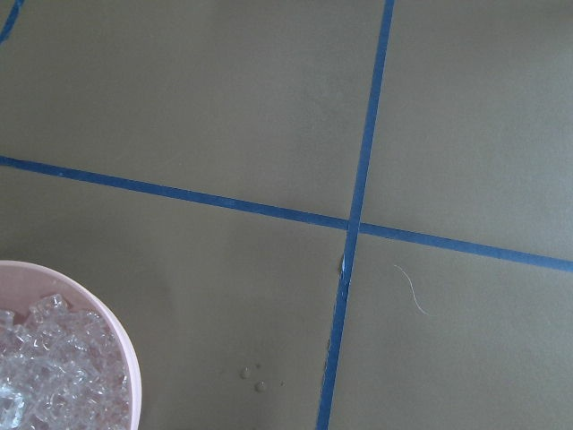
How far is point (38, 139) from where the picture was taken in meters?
0.414

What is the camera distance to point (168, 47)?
17.35 inches

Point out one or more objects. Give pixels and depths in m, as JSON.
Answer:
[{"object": "bowl", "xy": [128, 358], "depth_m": 0.278}]

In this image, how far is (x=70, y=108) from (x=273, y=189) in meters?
0.225

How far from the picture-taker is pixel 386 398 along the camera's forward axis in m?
0.356

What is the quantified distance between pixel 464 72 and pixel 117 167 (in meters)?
0.368

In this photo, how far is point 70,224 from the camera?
0.392m

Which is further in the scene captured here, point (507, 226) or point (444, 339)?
point (507, 226)

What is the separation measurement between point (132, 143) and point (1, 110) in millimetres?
143

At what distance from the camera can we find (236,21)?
45.0 cm

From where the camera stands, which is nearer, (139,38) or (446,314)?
(446,314)

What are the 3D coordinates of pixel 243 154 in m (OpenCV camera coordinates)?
(-0.044, -0.059, 0.411)

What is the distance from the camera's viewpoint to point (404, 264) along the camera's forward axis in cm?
38.4

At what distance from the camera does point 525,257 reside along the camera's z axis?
0.387 metres

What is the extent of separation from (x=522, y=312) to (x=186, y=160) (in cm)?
34.5

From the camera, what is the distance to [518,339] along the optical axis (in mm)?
368

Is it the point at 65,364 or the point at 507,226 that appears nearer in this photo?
the point at 65,364

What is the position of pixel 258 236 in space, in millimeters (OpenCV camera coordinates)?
(-28, 22, 390)
